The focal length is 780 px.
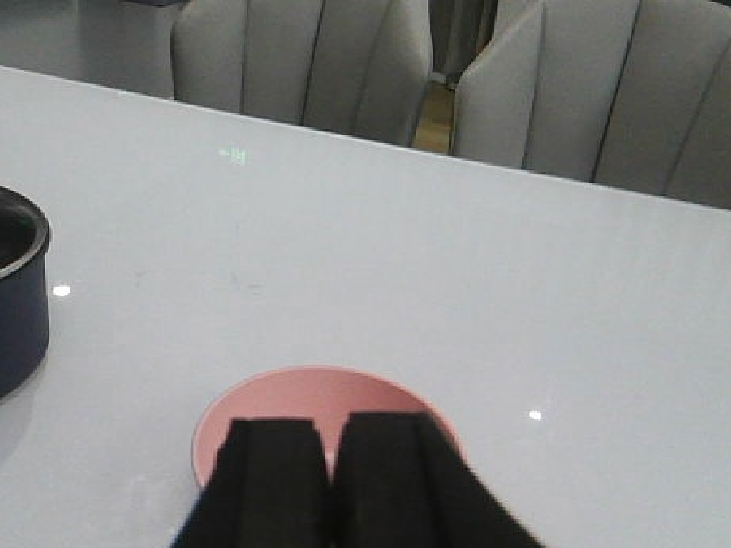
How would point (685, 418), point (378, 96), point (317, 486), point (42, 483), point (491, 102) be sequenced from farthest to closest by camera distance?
point (378, 96)
point (491, 102)
point (685, 418)
point (42, 483)
point (317, 486)

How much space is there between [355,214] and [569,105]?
65.2 centimetres

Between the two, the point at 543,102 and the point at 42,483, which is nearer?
the point at 42,483

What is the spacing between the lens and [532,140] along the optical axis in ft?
4.29

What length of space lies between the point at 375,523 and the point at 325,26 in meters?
1.41

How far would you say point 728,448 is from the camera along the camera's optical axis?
0.53 metres

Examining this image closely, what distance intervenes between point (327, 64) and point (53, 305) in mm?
946

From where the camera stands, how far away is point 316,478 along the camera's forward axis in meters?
0.10

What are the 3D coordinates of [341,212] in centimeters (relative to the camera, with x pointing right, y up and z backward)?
(-2.4, 6.1, -77.6)

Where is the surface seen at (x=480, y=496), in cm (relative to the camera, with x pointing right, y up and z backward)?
(1.3, -2.5, -9.2)

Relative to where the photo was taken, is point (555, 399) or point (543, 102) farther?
point (543, 102)

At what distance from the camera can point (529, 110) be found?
1289 mm

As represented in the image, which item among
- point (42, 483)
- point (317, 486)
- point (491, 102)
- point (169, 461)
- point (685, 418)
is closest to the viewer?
point (317, 486)

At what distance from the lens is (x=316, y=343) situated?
0.57 m

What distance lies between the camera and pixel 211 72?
1.39m

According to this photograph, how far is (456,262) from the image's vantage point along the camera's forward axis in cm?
71.1

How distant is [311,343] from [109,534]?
0.698 ft

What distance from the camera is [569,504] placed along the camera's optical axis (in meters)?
0.46

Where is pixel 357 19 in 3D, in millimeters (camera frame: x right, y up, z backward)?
(-14, 444, -1369)

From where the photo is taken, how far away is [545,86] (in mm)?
1283

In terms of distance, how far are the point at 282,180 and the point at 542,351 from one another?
35.4 cm

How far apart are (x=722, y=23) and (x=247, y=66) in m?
0.78

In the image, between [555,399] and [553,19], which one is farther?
[553,19]
